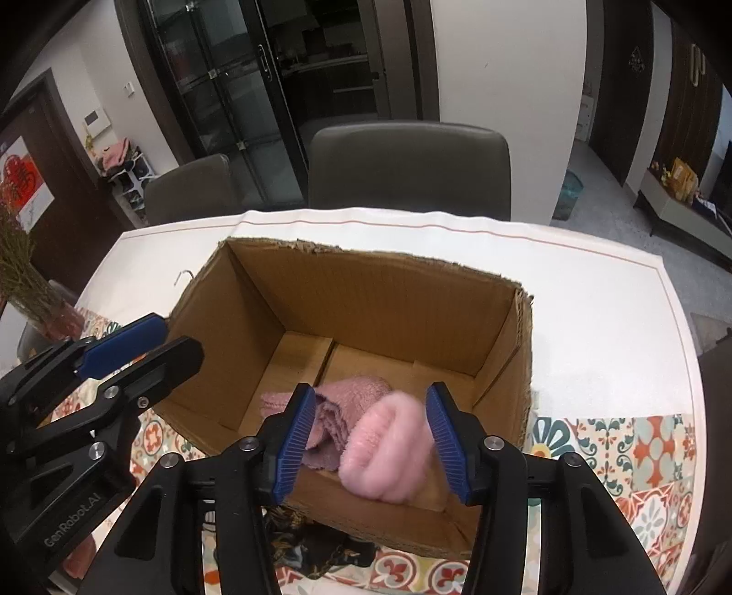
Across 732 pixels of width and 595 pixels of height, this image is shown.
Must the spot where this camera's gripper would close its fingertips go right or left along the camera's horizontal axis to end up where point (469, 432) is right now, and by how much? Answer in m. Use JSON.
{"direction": "right", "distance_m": 0.031}

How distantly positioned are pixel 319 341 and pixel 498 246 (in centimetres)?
27.5

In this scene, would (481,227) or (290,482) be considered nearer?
(290,482)

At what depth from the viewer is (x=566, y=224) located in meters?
1.352

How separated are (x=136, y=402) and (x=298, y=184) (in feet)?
5.569

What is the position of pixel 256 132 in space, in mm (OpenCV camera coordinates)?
(-641, -1027, 1249)

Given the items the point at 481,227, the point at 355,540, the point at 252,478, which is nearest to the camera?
the point at 252,478

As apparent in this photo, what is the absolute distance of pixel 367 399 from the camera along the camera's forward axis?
233 mm

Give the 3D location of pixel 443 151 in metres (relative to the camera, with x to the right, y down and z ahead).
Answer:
(0.122, -0.276, 0.407)

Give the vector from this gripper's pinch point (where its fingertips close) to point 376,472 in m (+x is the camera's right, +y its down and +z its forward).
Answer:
(0.003, 0.070, 0.042)

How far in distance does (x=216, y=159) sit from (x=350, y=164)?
31.2 cm

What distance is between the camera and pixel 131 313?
1.366 ft

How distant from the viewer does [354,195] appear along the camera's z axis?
0.492 meters

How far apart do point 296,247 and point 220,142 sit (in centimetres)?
173.6

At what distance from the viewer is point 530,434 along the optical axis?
8.96 inches

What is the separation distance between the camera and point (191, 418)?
173 millimetres

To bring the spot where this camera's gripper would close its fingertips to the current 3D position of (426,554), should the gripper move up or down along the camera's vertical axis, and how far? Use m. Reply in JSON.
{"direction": "down", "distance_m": 0.067}

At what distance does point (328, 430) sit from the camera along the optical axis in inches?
8.73

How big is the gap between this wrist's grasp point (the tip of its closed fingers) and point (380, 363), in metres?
0.160

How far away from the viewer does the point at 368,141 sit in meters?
0.431

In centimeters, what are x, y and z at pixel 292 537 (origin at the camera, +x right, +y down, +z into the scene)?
(-6.1, 17.2, 16.3)

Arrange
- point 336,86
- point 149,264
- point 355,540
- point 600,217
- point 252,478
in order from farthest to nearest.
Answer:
1. point 336,86
2. point 600,217
3. point 149,264
4. point 355,540
5. point 252,478

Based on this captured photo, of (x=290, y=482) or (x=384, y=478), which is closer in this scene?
(x=290, y=482)

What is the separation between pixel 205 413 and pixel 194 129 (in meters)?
1.839

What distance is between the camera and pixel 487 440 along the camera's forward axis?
0.076 m

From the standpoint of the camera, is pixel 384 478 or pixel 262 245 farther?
pixel 262 245

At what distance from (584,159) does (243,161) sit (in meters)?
2.959
